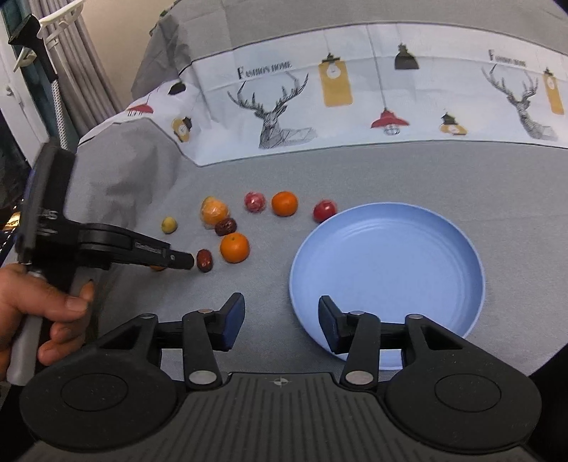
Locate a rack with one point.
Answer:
(61, 14)

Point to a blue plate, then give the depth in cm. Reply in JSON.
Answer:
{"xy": [387, 270], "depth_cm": 26.8}

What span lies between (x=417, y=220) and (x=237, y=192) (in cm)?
29.0

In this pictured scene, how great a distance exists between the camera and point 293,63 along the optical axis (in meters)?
0.512

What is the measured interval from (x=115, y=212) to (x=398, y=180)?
44.3 centimetres

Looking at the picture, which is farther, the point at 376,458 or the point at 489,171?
the point at 489,171

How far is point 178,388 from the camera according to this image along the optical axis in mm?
54

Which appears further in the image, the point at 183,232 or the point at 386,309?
the point at 183,232

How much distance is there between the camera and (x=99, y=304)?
0.322 m

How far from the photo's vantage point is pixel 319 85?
0.515m

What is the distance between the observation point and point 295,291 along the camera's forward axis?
258 millimetres

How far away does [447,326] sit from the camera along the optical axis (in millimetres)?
203

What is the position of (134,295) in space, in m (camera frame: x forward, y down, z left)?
(0.332, 0.081, 0.210)

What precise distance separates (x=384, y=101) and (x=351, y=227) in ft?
1.156

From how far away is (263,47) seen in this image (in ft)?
1.649

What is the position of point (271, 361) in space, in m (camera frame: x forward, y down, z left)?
(0.232, 0.115, 0.009)

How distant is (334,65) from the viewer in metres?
0.490

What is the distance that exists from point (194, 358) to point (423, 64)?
64.4 cm

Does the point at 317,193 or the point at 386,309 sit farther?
the point at 317,193
